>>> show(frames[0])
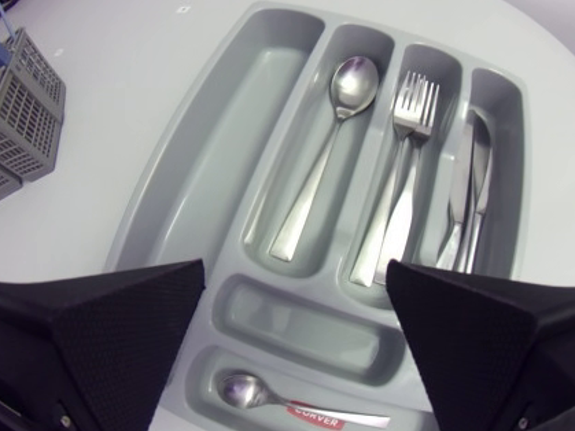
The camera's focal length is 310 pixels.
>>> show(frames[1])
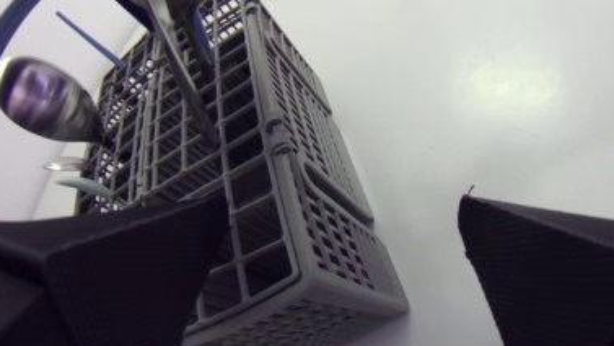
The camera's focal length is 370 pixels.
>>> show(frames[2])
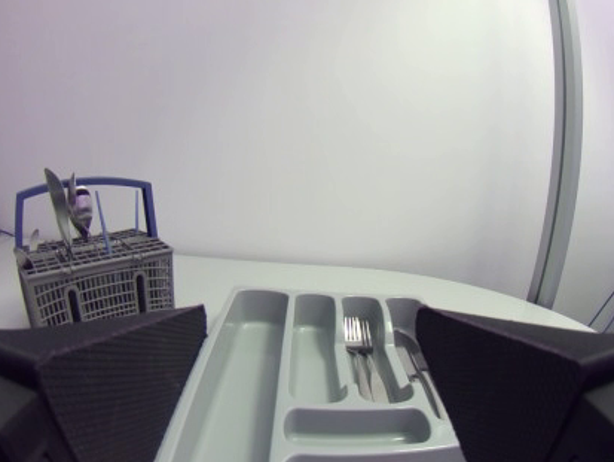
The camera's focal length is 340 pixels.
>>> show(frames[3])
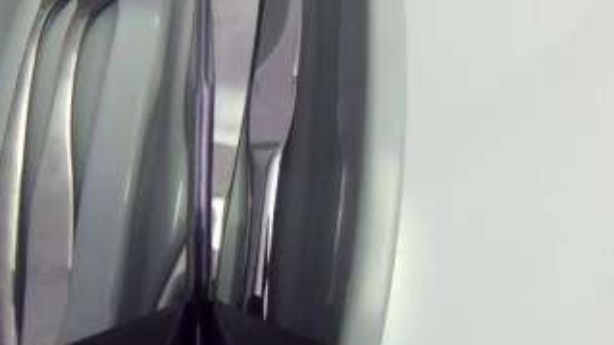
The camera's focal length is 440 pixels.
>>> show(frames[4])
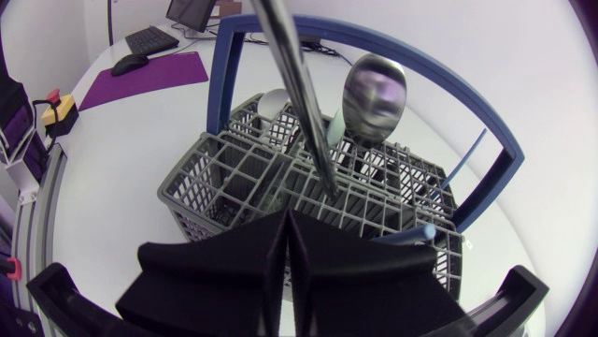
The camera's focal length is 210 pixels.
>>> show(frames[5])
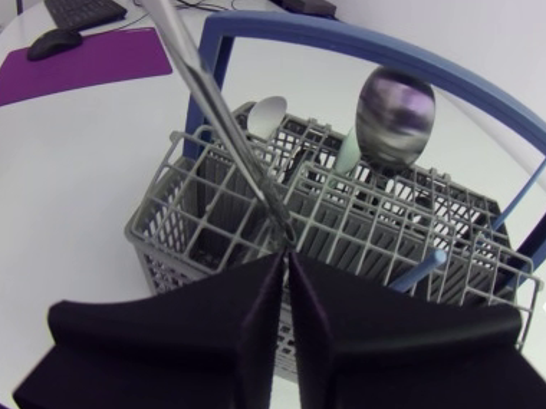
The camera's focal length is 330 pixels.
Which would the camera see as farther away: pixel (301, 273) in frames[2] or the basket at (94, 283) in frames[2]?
Pixel (301, 273) in frames[2]
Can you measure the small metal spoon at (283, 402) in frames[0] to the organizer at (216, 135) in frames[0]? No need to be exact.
23 cm
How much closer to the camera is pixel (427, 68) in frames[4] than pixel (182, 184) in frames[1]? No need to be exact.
8 cm
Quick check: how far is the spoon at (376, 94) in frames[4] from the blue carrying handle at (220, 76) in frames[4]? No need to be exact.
10 cm
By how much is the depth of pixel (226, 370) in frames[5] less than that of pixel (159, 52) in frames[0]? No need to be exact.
29 cm
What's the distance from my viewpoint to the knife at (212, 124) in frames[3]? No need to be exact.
13 cm
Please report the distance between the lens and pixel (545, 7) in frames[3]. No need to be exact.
18 cm
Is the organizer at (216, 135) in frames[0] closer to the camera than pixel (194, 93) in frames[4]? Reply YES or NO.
YES
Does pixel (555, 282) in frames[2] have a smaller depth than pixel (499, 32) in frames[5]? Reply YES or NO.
NO
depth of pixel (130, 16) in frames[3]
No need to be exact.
11 cm
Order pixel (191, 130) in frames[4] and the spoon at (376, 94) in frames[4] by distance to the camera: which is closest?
The spoon at (376, 94) in frames[4]
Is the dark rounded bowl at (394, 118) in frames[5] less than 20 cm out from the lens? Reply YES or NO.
YES
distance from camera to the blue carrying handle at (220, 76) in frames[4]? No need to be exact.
13 cm
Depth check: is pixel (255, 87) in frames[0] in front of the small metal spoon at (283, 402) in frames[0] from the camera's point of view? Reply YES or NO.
NO
